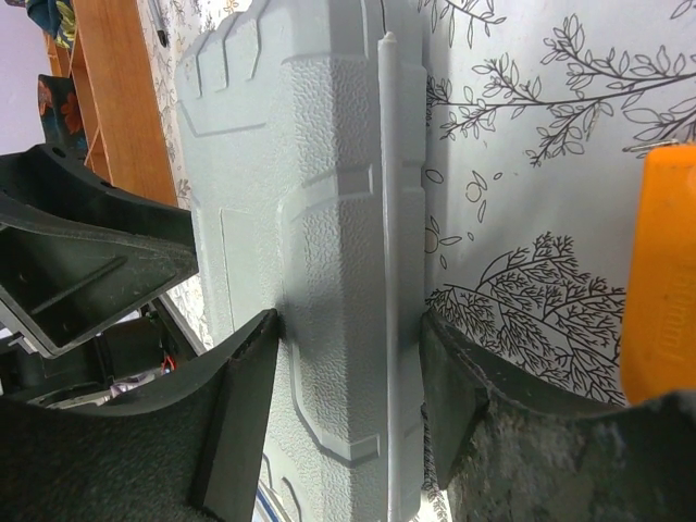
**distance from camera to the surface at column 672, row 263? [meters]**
It's roughly 0.078 m from the lens.

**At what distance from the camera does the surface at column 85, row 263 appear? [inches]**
Looks like 7.9 in.

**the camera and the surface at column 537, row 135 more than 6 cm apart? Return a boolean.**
True

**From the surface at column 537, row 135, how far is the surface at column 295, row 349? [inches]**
approx 3.8 in

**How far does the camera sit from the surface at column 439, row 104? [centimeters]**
The depth is 13.6 cm.

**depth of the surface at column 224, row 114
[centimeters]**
Approximately 15.2 cm.

